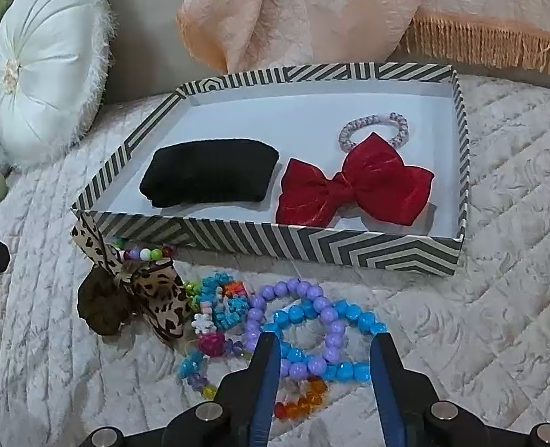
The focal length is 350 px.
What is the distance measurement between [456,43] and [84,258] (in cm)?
44.4

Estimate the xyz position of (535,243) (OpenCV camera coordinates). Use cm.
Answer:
(17.1, 1.0, 18.8)

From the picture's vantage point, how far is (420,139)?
0.281 m

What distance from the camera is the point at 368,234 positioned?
182 millimetres

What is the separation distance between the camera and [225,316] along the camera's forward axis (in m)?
0.211

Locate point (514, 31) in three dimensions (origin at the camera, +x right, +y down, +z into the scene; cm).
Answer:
(24.2, -21.3, 27.0)

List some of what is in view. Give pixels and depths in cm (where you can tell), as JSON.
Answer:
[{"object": "purple bead bracelet", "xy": [293, 324]}, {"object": "striped box", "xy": [259, 244], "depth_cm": 22.8}, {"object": "pale coiled hair tie", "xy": [369, 121]}, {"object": "red bow", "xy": [353, 190], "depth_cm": 23.4}, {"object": "black velvet cushion", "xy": [208, 181], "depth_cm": 27.6}, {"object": "blue bead bracelet", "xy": [333, 336]}]

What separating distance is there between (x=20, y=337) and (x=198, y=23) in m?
0.422

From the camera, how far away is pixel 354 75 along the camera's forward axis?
0.345 m

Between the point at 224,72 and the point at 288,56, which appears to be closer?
the point at 288,56

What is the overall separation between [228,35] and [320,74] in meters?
0.166

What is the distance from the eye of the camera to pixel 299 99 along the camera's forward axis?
1.237 feet

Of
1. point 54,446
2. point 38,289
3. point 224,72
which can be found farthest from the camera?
point 224,72

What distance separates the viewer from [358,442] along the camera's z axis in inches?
5.78

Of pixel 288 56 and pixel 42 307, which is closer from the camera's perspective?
pixel 42 307

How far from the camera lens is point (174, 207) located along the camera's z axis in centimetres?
30.4

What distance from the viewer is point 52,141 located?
1.649ft

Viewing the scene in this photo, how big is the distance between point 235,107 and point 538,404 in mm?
406
